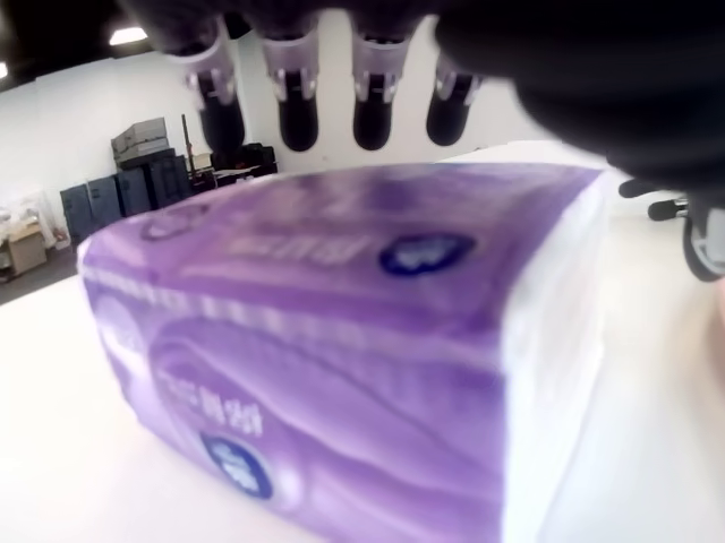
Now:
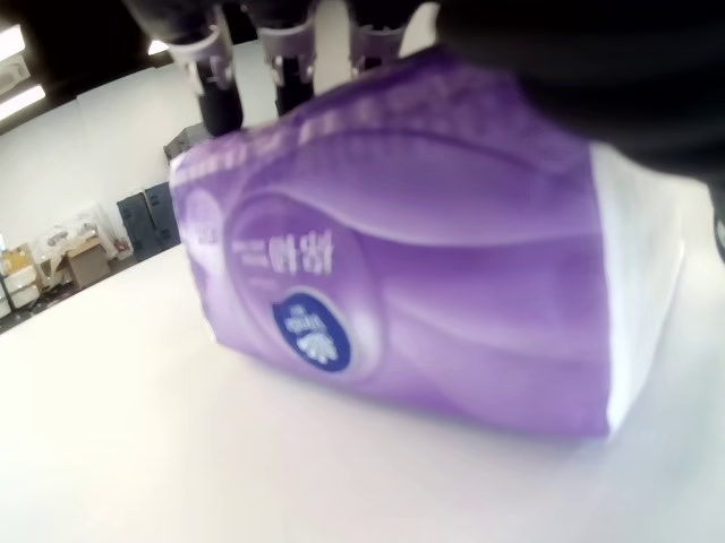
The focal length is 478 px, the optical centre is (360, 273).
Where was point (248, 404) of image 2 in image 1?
[165, 494]
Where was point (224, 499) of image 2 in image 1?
out of view
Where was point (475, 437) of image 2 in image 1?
out of view
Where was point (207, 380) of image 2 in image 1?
[128, 457]
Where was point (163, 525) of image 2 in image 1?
out of view
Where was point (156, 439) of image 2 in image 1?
[85, 512]
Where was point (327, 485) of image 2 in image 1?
out of view
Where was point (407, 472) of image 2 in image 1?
out of view
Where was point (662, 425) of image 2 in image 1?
out of view
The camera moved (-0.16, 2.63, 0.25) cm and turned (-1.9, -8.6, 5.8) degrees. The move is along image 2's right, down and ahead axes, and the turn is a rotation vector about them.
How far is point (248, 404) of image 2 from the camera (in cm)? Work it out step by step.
In image 1: (165, 494)
Lens distortion: too large to triangulate
Depth by eye ≈ 10.9 cm
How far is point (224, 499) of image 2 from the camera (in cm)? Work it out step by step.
In image 1: out of view, so can't triangulate
Depth by eye ≈ 7.9 cm
